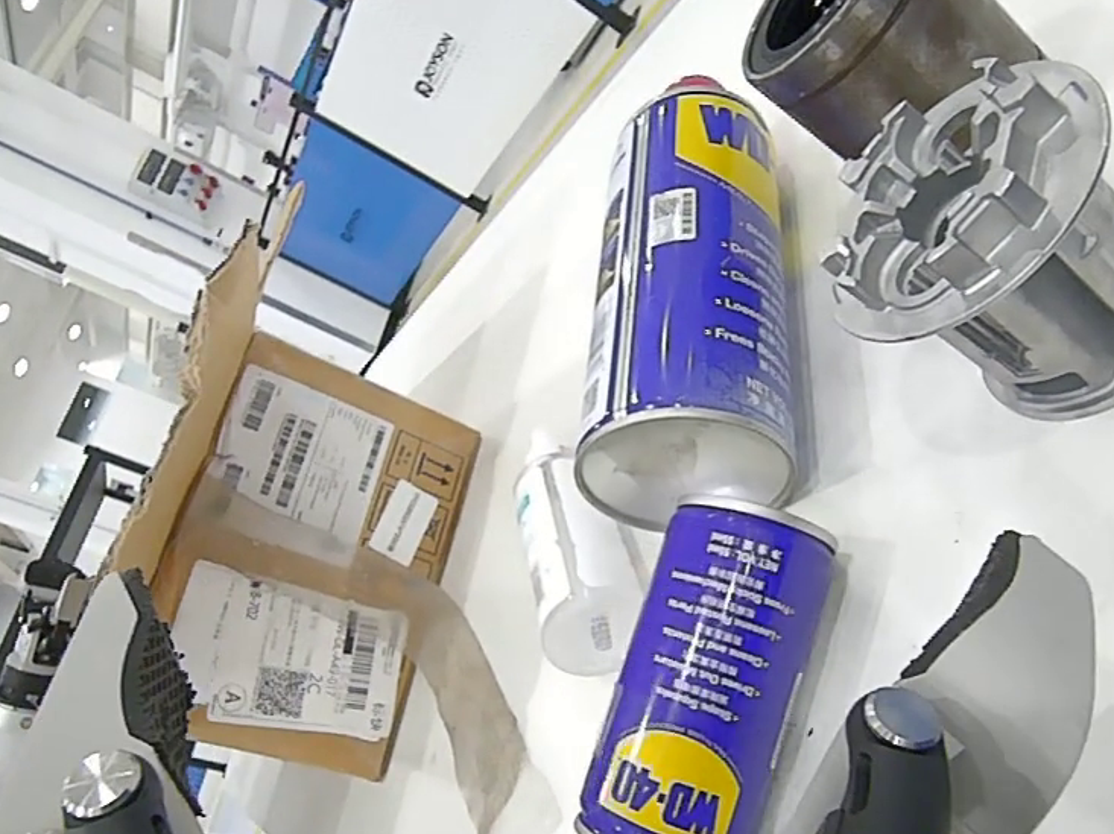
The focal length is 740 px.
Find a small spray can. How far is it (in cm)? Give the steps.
Pixel: (702, 684)
Opposite edges: (612, 700), (781, 752)
Span in pixels = √((781 − 612)² + (752 − 700)²) = 177 px
True span ≈ 4.4 cm
Depth = focal length × true span / span in pixels = 740 × 4.4 / 177 = 18.4 cm
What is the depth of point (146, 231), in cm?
423.4
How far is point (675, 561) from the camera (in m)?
0.19
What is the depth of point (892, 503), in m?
0.19
